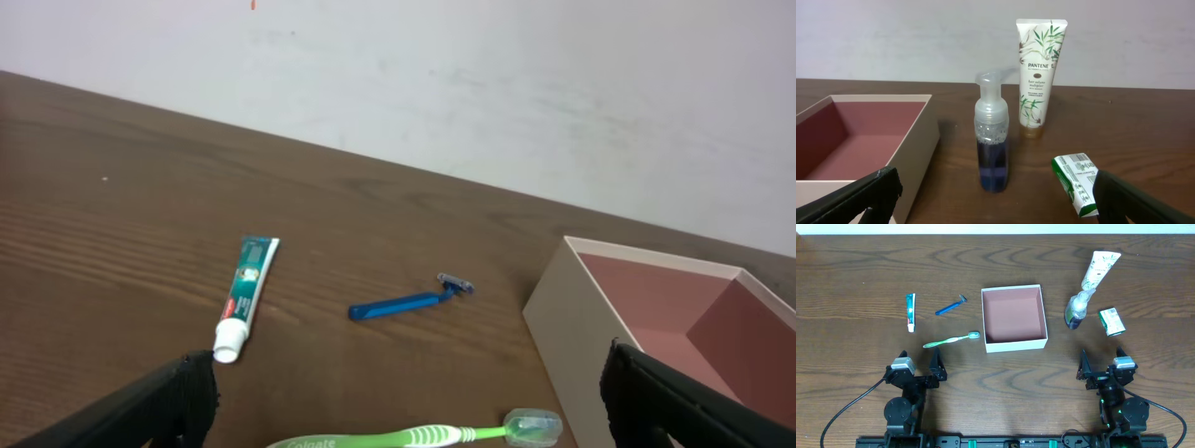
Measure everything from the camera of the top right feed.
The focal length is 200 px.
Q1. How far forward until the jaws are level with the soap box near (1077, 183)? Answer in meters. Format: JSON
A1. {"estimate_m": 0.130}

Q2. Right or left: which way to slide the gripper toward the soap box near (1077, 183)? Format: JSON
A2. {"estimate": "right"}

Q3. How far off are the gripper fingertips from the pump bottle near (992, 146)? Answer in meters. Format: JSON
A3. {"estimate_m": 0.146}

